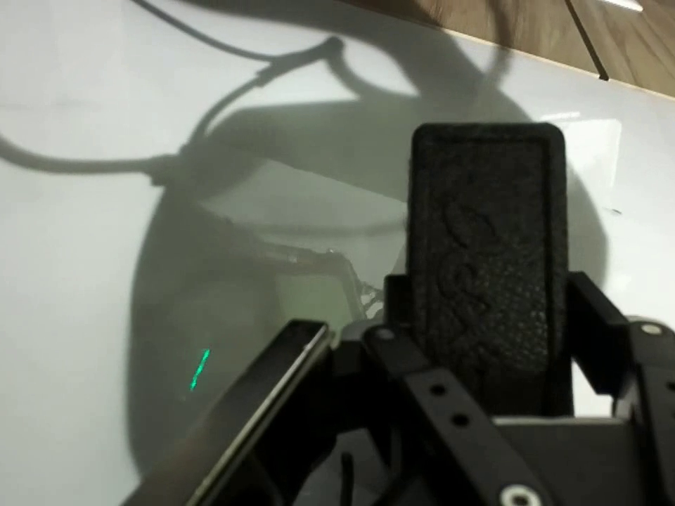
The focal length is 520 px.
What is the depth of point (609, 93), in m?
0.55
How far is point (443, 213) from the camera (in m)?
0.16
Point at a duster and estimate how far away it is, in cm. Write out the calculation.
Location: (487, 211)
Opposite edges: (406, 270), (567, 268)
Apparent size = √((567 - 406)² + (270 - 268)²) = 161 px
Actual size ≈ 4.8 cm
Depth = focal length × actual size / apparent size = 520 × 4.8 / 161 = 15.5 cm
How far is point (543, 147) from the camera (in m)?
0.17
